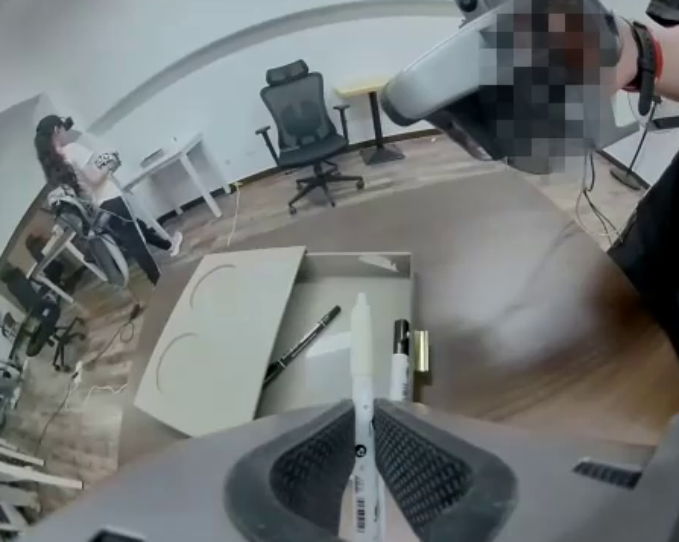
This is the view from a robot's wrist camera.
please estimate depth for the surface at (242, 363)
It's roughly 20.4 centimetres from the lens.
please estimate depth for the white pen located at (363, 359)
It's roughly 12.0 centimetres from the lens.
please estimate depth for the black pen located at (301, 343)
It's roughly 24.1 centimetres from the lens.
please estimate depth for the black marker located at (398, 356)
It's roughly 19.9 centimetres from the lens.
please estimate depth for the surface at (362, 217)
It's roughly 38.3 centimetres from the lens.
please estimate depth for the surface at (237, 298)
It's roughly 26.1 centimetres from the lens.
